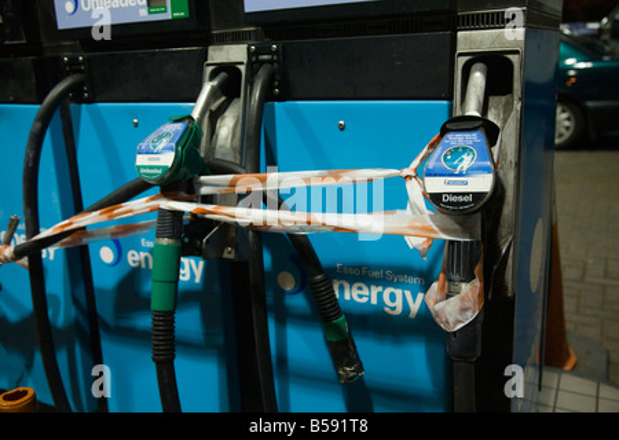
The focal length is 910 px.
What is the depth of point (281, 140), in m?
1.61
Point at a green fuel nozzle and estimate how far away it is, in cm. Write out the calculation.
Location: (171, 172)
Opposite edges: (163, 409), (209, 81)
Apparent size = sqrt((209 - 163)**2 + (409 - 81)**2) = 331 px
Actual size ~ 53.3 cm
Distance from the camera = focal length * actual size / apparent size = 910 * 53.3 / 331 = 146.5 cm
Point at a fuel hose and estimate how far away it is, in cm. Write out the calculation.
Location: (255, 270)
Opposite edges: (255, 410), (260, 66)
Apparent size = sqrt((260 - 255)**2 + (410 - 66)**2) = 344 px
Actual size ~ 58.3 cm
Distance from the camera = focal length * actual size / apparent size = 910 * 58.3 / 344 = 154.2 cm
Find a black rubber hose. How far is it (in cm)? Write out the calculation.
Location: (33, 231)
Opposite edges: (52, 88), (58, 410)
Apparent size = sqrt((58 - 52)**2 + (410 - 88)**2) = 322 px
Actual size ~ 61.3 cm
Distance from the camera = focal length * actual size / apparent size = 910 * 61.3 / 322 = 173.2 cm
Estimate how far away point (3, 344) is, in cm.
206.8
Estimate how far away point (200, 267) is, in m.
1.74
